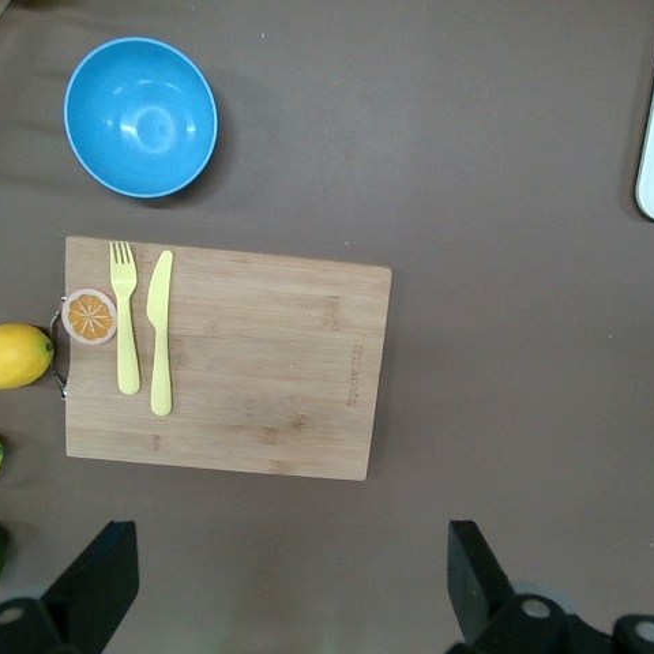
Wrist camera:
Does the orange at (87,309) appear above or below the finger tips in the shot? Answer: Above
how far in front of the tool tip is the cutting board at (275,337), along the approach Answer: Approximately 38.9 centimeters
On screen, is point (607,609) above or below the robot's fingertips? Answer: Below
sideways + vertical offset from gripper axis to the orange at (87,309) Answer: Left: 23.4 centimeters, up: 5.3 centimeters
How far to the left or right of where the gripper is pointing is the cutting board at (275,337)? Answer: Left: 4.4 centimeters
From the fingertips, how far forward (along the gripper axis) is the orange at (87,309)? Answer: Approximately 37.6 centimeters
